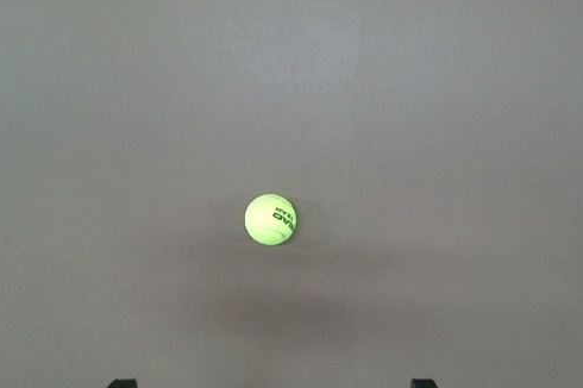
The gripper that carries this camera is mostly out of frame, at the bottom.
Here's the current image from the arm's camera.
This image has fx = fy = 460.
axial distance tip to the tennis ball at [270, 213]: 41 cm
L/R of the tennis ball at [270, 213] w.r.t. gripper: left
